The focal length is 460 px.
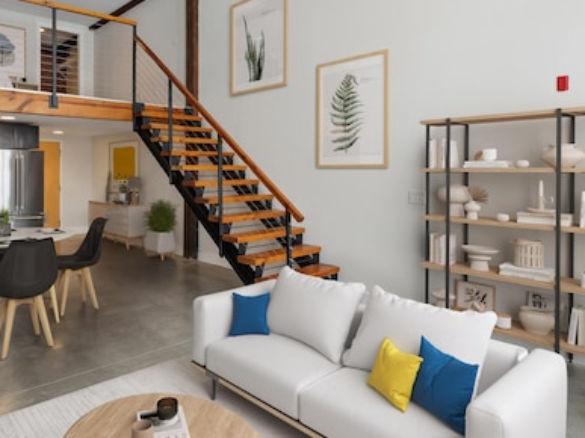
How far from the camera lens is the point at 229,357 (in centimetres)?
266

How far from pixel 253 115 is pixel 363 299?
3.57 metres

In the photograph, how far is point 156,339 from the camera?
3779 millimetres

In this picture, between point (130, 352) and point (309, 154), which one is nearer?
point (130, 352)

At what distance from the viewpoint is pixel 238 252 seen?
4.45 metres

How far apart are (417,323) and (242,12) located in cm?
480

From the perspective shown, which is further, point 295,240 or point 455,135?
point 295,240

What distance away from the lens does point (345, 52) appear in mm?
4700

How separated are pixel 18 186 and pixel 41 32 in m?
3.35

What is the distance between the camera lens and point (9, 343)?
3.53 m

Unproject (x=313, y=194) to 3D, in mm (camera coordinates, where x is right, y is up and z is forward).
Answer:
(220, 293, 5174)

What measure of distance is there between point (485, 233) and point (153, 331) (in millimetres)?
2904

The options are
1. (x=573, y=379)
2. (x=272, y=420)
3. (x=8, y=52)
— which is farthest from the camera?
(x=8, y=52)

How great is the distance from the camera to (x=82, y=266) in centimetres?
424

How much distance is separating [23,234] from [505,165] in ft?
13.7

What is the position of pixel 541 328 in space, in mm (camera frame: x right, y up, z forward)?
(1741, -756, 3492)

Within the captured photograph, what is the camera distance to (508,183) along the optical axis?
3.79 meters

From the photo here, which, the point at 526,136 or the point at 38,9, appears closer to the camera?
the point at 526,136

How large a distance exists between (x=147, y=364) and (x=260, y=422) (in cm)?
111

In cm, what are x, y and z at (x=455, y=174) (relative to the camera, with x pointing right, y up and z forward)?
(137, 39, 402)

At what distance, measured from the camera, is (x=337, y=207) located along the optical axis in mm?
4931

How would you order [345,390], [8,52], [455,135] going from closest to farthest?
[345,390] < [455,135] < [8,52]

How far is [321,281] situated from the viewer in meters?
2.85
